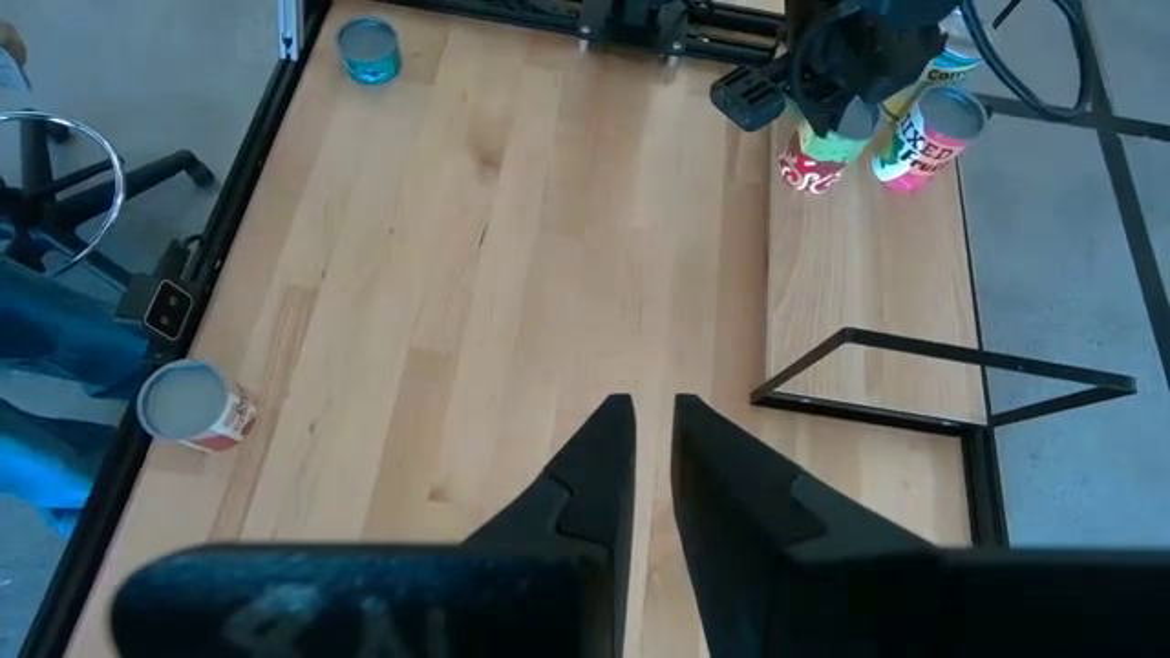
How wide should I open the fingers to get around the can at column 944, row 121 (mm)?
Probably around 58mm.
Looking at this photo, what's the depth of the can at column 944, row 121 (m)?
0.541m from the camera.
